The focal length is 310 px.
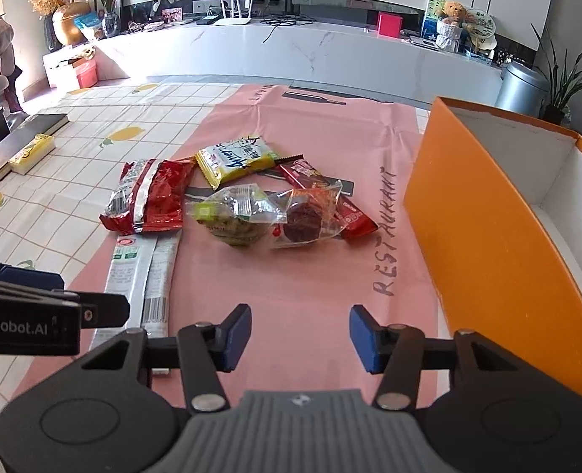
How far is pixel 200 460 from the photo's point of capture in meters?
0.040

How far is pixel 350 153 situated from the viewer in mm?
352

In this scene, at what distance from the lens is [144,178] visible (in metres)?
0.273

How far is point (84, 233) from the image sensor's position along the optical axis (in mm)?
261

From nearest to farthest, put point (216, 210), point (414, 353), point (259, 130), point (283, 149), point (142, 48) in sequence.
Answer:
point (414, 353) → point (216, 210) → point (283, 149) → point (259, 130) → point (142, 48)

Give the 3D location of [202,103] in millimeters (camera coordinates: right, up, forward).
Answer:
(-138, 205, 445)

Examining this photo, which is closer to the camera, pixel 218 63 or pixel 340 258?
pixel 340 258

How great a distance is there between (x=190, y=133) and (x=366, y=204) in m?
0.241

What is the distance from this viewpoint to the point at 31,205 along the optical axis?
0.286 metres

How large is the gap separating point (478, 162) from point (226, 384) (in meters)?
0.210

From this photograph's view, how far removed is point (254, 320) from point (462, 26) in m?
1.804

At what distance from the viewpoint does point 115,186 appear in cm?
30.9

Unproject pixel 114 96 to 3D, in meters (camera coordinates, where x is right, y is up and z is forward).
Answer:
(-0.338, 0.264, 0.491)

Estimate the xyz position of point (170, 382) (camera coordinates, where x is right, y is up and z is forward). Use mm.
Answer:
(-77, -92, 175)

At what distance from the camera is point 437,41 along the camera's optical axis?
1314 mm

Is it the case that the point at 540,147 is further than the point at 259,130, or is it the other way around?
the point at 259,130

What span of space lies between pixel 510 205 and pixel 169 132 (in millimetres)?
390

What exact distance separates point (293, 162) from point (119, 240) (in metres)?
0.185

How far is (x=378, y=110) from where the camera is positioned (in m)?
0.440

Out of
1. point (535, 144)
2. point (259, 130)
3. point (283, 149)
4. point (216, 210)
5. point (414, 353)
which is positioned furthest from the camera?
point (259, 130)

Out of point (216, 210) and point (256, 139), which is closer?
point (216, 210)

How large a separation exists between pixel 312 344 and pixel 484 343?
138 mm

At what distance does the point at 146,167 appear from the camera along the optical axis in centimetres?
28.9
